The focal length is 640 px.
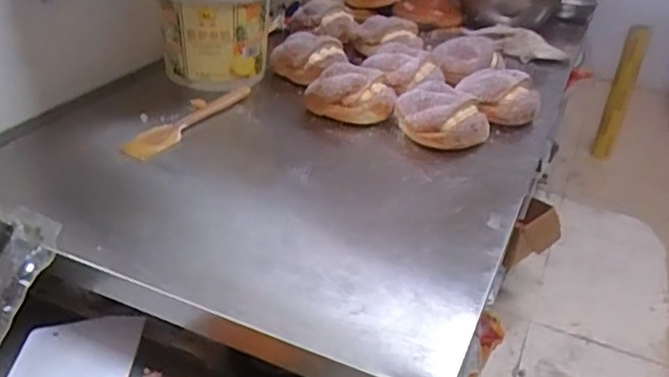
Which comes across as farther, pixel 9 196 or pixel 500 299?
pixel 500 299

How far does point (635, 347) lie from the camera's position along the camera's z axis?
6.620 ft

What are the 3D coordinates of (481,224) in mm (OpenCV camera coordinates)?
(190, 47, 822)

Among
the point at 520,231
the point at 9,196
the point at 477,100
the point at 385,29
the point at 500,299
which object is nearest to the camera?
the point at 9,196

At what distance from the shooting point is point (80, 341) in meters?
0.75

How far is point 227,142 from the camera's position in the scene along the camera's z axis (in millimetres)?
927

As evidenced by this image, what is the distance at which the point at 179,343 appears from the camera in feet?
2.72

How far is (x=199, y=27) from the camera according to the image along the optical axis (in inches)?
40.62

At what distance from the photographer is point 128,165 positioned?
3.244 feet

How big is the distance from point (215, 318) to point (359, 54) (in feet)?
2.53

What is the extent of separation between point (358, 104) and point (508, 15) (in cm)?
76.7

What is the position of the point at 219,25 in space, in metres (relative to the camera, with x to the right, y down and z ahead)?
(-0.186, -0.263, 1.028)

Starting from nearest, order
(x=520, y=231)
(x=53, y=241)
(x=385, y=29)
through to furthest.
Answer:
(x=53, y=241)
(x=385, y=29)
(x=520, y=231)

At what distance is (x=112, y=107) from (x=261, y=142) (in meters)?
0.26

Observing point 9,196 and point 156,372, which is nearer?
point 156,372

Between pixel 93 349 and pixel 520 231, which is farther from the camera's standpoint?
pixel 520 231

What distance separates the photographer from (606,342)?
2018mm

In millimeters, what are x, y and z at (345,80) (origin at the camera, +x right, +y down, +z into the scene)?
(17, -172, 1013)

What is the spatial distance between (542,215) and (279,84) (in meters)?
1.16

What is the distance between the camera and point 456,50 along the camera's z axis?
122.2 cm

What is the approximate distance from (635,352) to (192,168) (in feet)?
5.49

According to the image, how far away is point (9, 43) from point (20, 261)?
0.36 meters

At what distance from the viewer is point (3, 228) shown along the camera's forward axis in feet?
2.31
